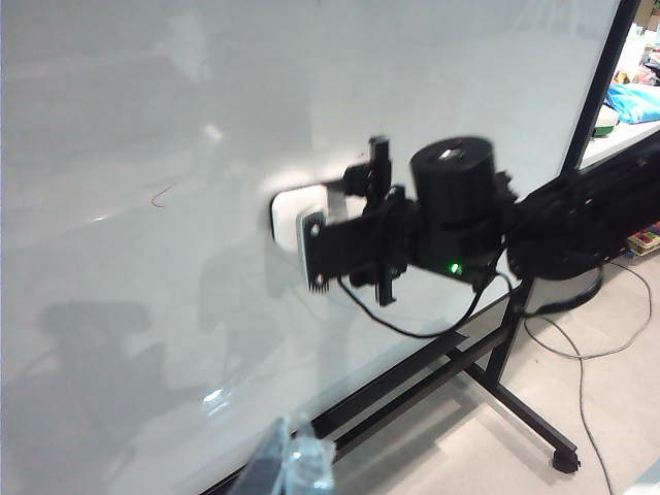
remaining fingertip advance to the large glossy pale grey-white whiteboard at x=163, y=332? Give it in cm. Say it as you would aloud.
Thirty-two centimetres

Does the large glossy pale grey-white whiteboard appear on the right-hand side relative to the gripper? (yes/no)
No

